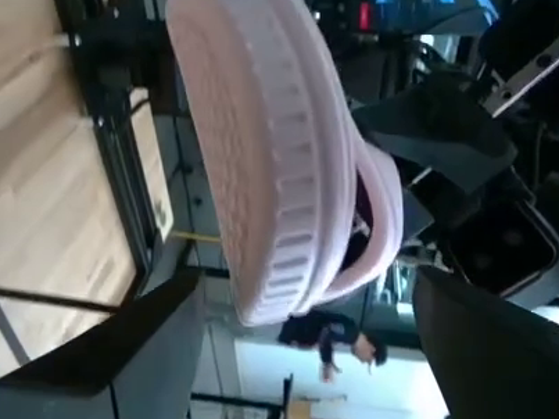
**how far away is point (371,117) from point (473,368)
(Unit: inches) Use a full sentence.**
The vector from point (473,368) to point (371,117) has a length of 4.9 inches.

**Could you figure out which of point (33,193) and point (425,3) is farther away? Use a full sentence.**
Between point (33,193) and point (425,3), the more distant from the lens is point (425,3).

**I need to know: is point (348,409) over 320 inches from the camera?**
no

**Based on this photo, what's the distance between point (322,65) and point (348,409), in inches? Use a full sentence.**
The distance from point (322,65) to point (348,409) is 233.5 inches.

